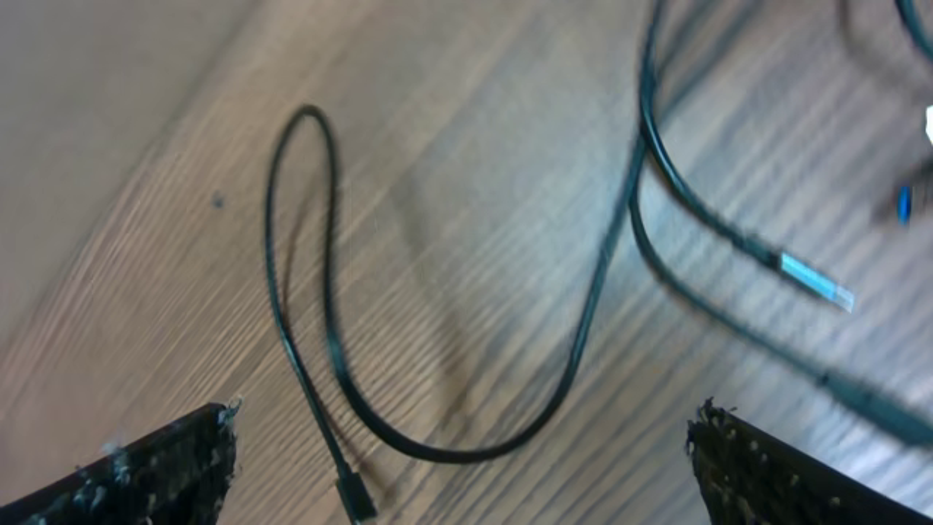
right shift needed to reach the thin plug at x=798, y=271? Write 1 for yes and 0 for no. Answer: 1
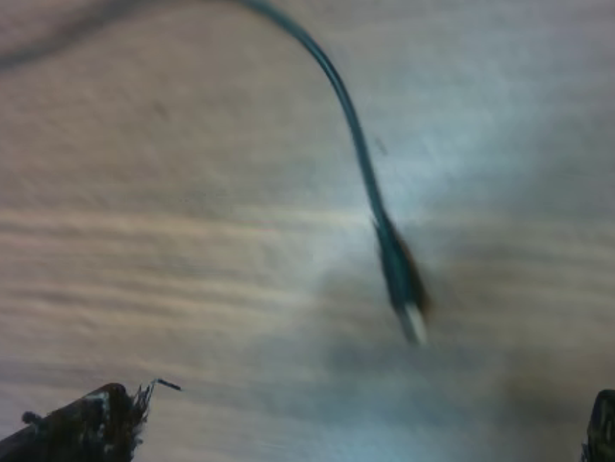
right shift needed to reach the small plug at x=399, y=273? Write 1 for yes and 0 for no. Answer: 1
